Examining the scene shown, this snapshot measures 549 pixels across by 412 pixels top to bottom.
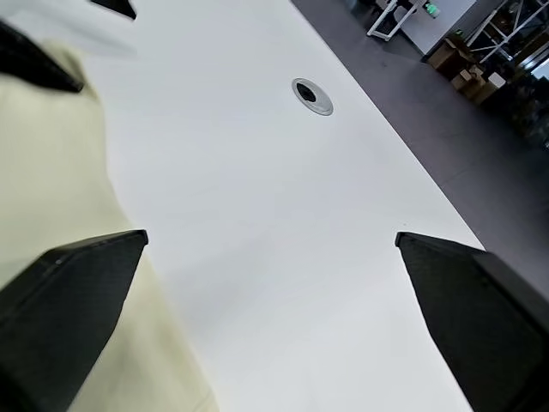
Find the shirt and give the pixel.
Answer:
(44, 164)

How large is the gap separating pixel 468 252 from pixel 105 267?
3.92 inches

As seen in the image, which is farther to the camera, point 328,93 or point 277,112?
point 328,93

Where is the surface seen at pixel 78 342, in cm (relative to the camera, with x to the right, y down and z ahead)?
(-4.9, 3.0, 6.5)

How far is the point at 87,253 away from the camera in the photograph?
0.222ft

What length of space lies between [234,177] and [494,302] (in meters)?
0.165

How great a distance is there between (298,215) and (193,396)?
134 mm

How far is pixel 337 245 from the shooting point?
20.9cm

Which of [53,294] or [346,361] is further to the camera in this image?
[346,361]

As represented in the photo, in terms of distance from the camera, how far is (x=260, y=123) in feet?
0.789

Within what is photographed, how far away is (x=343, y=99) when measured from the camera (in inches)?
14.01

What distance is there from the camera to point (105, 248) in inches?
2.97

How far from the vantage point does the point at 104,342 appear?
0.076 meters

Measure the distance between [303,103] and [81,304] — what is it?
0.291 m

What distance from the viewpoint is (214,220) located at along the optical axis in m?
0.167

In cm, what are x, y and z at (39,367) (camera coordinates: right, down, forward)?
(-4.7, 2.9, 5.1)

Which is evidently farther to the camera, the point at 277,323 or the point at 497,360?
the point at 277,323

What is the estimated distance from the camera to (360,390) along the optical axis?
0.510ft
